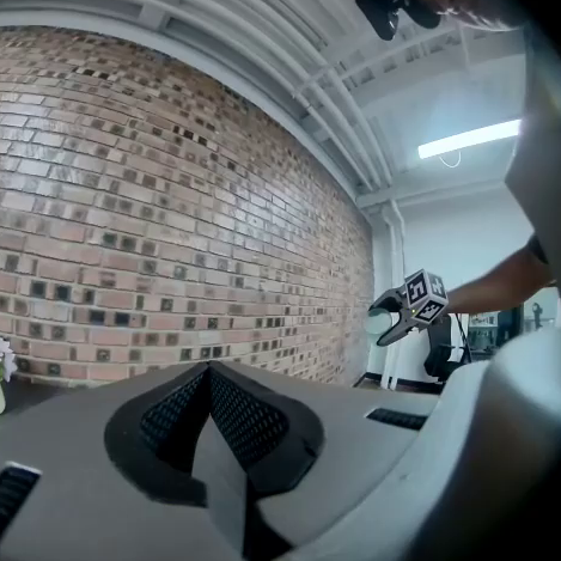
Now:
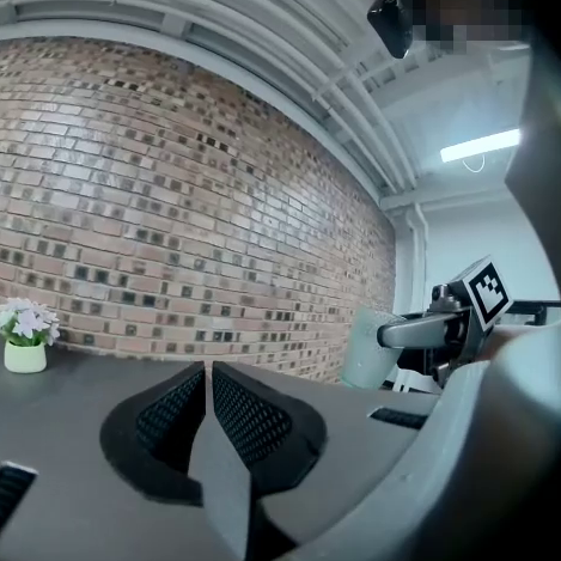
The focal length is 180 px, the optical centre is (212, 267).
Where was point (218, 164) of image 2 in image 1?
[197, 158]
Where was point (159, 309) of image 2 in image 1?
[135, 327]
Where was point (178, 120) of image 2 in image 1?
[152, 110]
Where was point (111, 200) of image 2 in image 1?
[73, 199]
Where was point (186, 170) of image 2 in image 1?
[160, 164]
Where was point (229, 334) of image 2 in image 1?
[218, 349]
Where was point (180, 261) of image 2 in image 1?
[156, 269]
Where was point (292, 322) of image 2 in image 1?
[283, 327]
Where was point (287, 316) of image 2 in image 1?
[278, 322]
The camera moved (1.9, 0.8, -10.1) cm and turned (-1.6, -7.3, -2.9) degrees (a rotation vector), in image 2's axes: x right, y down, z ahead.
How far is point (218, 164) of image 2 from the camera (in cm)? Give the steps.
Match in image 1: (197, 158)
Lens distortion: too large to triangulate
Depth ≈ 79.1 cm
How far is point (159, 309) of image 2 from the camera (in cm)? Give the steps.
Match in image 1: (135, 327)
Lens distortion: small
With the camera's turn undone = (135, 327) rotated by (1.6, 7.3, 2.9) degrees = (159, 316)
Parallax in y = 316 - 309 = 7 px, too small to triangulate
Depth ≈ 67.9 cm
